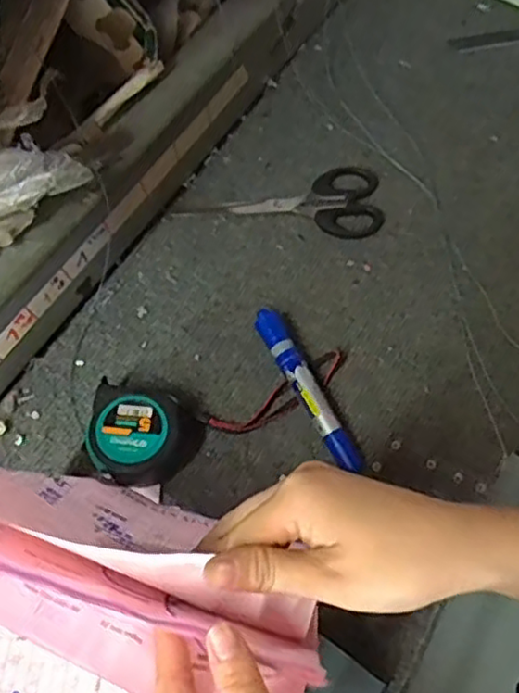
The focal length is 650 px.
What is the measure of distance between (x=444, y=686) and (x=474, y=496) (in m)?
0.126

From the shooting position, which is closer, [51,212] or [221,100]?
[51,212]

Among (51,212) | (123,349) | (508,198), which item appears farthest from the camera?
(508,198)

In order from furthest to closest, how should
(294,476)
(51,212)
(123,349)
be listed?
(123,349), (51,212), (294,476)

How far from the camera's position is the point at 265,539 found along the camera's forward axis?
0.291 metres

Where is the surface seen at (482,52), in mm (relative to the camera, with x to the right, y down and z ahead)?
(224, -295, 658)

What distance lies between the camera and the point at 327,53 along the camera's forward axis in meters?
0.634

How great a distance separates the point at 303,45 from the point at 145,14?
0.204 metres

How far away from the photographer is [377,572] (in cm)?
27.4

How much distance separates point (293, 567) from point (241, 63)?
43.4 cm

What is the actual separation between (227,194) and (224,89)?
8.5 centimetres

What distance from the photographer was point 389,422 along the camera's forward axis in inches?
18.86

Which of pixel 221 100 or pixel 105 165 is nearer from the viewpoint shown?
pixel 105 165

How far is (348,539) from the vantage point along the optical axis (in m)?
0.275

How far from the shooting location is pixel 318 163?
588 mm

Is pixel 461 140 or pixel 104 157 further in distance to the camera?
pixel 461 140

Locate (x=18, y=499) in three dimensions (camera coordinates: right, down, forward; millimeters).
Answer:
(-127, 81, 346)

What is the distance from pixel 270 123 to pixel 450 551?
44.5cm

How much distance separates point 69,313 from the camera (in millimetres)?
508

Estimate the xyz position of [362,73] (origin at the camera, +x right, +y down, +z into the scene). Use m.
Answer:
(0.097, -0.256, 0.615)

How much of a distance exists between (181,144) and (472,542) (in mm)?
382

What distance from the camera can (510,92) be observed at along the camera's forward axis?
62.5cm

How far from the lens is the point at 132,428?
1.423 ft
